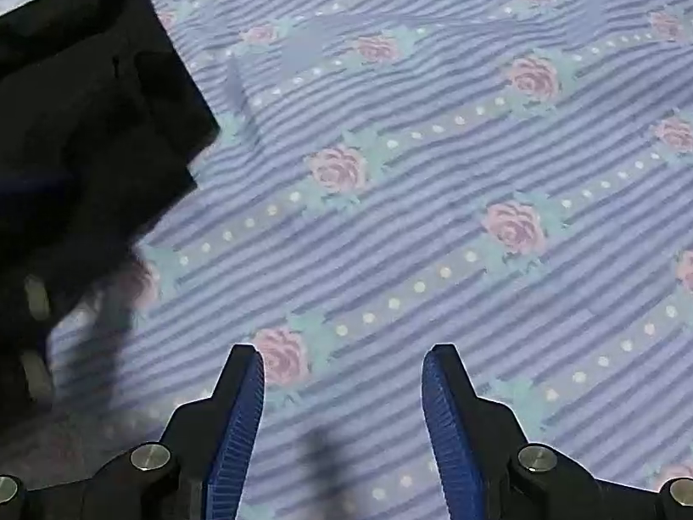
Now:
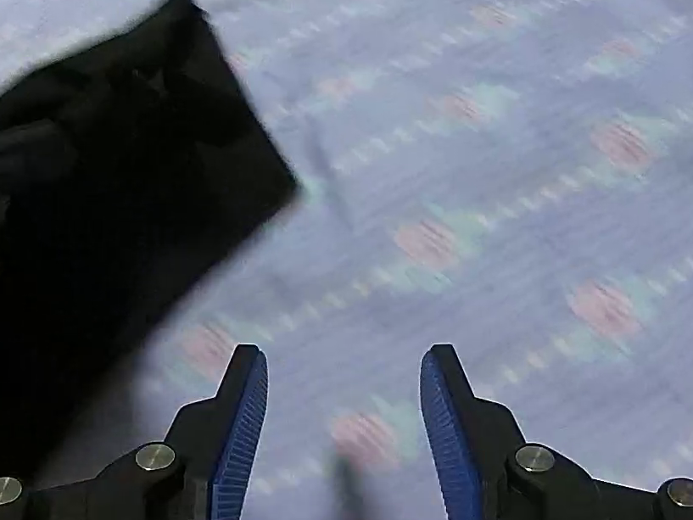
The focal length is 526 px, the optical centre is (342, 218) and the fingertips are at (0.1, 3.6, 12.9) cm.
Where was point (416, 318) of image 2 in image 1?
[331, 241]
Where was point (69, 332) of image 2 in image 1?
[8, 278]
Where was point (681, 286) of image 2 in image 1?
[596, 207]
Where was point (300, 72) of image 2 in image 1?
[226, 22]
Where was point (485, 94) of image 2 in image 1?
[403, 36]
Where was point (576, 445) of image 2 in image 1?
[500, 367]
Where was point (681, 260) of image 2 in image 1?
[596, 183]
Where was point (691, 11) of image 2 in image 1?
out of view
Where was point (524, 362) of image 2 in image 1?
[437, 277]
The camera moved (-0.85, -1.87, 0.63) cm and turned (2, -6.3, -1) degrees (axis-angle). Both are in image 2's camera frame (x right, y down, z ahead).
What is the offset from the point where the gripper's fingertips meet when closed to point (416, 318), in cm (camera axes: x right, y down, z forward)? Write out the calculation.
Match in image 1: (331, 241)
Lens distortion: small
Without the rotation = (331, 241) rotated by (-2, 6.3, 1) degrees = (388, 260)
Parallax in y = 260 − 318 = -58 px
Pixels from centre = 260 − 218 = 42 px
Depth = (focal length × move down − pixels from centre × move ahead) / parallax = (526 × (-1.87) − 42 × 0.63) / (-58) = (-983.62 − 26.46) / (-58) = -1010.08 / (-58) = 17.4 cm
Right of the camera = (x − centre x) × depth / focal length = (416 − 342) × 17.4 / 526 = 2.4 cm
Down from the camera = (y − centre y) × depth / focal length = (318 − 218) × 17.4 / 526 = 3.3 cm
From the fingertips = (right, down, depth) − fingertips = (2.4, 3.3, 17.4) − (0.1, 3.6, 12.9) = (2.3, -0.3, 4.5) cm
Would the fingertips close on that exact spot? no
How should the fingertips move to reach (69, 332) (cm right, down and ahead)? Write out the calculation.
Match in image 1: (8, 278)
Lens distortion: too large to triangulate
Depth by eye ≈ 18.3 cm
Right of the camera ≈ -10.7 cm
Down from the camera ≈ 4.5 cm
From the fingertips = (right, down, depth) − fingertips = (-10.7, 4.5, 18.3) − (0.1, 3.6, 12.9) = (-10.8, 0.9, 5.4) cm
Would the fingertips close on that exact spot? no
